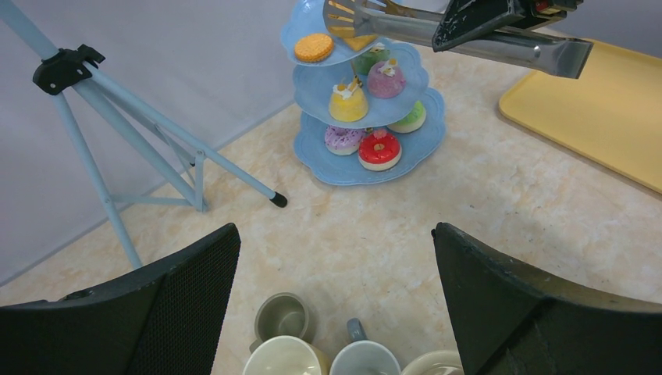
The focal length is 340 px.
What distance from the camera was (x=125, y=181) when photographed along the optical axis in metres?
0.644

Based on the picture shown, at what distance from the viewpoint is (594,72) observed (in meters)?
0.539

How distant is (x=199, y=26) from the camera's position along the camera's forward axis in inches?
21.83

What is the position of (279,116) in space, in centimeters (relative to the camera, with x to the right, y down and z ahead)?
(-11.5, -14.3, 68.3)

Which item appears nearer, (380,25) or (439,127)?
(380,25)

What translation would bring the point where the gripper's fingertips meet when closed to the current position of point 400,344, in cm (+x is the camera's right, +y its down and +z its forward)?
(7.5, 16.4, 24.2)

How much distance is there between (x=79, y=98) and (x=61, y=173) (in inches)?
5.65

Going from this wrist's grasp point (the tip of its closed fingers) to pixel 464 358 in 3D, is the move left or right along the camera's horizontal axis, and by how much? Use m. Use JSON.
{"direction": "right", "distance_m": 0.044}

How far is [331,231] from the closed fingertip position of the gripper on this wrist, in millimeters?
354

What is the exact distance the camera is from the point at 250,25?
0.594 metres

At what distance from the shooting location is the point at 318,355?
1.036 ft

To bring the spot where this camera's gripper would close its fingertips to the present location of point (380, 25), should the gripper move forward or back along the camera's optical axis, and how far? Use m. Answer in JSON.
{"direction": "forward", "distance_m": 0.197}

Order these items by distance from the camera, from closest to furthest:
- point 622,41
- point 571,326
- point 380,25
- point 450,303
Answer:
point 571,326 < point 450,303 < point 380,25 < point 622,41

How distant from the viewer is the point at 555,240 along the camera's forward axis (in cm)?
41.3

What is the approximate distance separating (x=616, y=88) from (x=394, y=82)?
349 millimetres

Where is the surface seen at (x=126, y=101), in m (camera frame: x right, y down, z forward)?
(-0.249, -0.102, 0.396)

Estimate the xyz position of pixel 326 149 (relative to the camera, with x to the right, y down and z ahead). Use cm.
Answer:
(-1.7, -6.6, 58.6)

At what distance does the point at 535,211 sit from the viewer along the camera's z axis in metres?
0.440

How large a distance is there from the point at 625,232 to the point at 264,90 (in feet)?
2.036

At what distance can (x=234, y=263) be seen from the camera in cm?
14.1

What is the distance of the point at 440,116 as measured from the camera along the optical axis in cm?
55.4

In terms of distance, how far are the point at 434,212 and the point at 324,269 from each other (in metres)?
0.174

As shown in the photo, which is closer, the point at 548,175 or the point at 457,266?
the point at 457,266

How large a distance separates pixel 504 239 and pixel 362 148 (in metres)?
0.238

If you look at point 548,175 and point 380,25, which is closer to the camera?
point 380,25

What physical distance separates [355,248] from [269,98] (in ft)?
1.271

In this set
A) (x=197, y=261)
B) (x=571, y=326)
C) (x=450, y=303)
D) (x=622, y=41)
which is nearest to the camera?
(x=571, y=326)
